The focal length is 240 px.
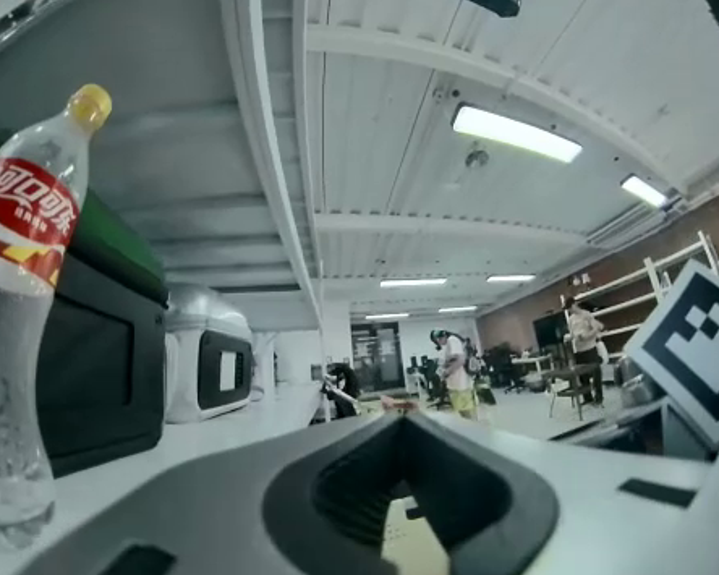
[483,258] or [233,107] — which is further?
[483,258]

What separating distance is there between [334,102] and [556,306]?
5480mm

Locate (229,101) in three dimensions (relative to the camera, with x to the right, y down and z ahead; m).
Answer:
(-0.176, -0.236, 0.261)

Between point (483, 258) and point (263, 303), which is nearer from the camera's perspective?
point (263, 303)

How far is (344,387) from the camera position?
3.482 ft

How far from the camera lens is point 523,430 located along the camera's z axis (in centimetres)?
234.3

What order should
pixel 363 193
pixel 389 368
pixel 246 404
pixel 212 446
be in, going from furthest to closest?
pixel 389 368 > pixel 363 193 > pixel 246 404 > pixel 212 446

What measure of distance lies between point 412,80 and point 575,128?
1587mm

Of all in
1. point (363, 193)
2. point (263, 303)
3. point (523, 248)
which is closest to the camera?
point (263, 303)

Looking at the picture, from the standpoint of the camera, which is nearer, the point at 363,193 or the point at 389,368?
the point at 363,193

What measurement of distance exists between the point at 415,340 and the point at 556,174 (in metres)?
4.020

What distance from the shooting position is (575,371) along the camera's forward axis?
231.7 cm

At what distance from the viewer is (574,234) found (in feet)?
10.430

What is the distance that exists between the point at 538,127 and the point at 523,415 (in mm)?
3730

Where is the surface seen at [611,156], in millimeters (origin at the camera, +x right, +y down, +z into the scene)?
(2649, -1497, 1604)

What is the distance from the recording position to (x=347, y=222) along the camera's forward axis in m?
2.776

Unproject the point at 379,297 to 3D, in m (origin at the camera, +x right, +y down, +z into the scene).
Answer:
(0.407, 0.199, 4.962)

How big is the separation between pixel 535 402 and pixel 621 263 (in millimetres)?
3068

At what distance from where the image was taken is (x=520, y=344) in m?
4.791

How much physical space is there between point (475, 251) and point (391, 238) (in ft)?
5.176

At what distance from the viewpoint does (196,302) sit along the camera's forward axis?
1.416 ft

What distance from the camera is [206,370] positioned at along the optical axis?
0.407 meters

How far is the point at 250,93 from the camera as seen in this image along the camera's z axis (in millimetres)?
235
